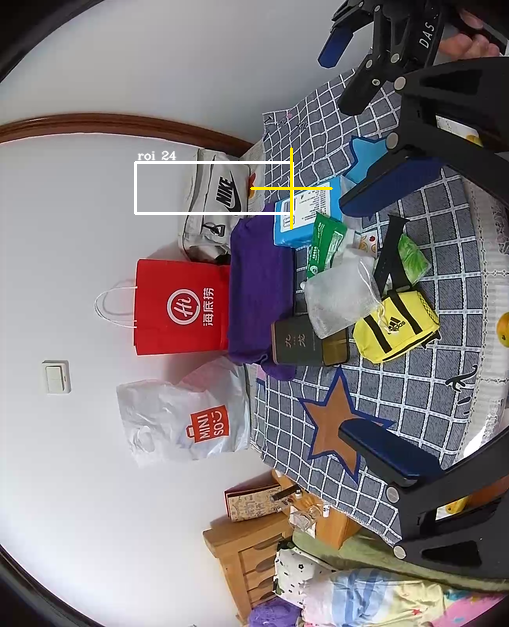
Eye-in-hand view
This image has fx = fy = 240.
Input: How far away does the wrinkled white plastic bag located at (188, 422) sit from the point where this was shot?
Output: about 46.3 cm
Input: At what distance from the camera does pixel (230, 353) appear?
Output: about 60.2 cm
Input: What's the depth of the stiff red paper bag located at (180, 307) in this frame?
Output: about 54.9 cm
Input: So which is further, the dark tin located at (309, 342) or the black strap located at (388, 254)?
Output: the dark tin
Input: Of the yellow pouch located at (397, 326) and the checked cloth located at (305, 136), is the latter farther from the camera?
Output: yes
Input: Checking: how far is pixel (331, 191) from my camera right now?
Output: about 31.5 cm
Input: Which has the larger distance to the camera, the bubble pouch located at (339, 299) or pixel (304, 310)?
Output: pixel (304, 310)
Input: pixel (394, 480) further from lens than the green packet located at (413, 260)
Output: no
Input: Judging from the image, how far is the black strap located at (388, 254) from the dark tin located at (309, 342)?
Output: about 16.5 cm
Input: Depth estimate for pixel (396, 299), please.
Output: about 25.6 cm
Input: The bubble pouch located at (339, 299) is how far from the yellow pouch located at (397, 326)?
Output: about 8.3 cm
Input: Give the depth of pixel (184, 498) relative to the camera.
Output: about 61.8 cm
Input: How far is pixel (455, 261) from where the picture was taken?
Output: about 22.2 cm
